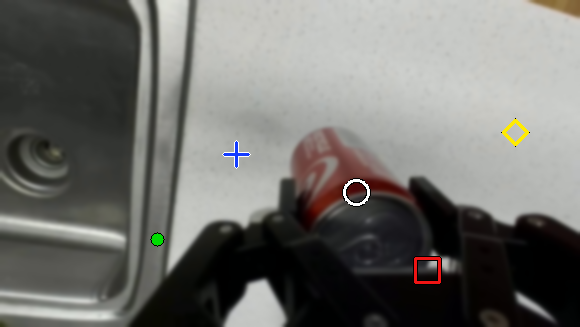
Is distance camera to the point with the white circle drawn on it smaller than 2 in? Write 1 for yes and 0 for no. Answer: 0
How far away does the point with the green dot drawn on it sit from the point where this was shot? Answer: Looks like 16.0 in.
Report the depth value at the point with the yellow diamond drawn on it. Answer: About 16.0 in.
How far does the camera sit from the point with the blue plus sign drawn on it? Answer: 15.0 in from the camera.
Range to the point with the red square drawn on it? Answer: It's roughly 4.0 in from the lens.
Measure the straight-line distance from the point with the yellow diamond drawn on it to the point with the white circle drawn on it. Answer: Somewhere around 14.6 in.
